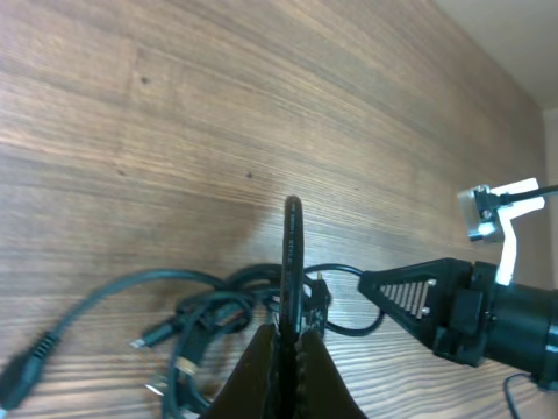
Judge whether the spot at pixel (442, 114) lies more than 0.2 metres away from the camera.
Yes

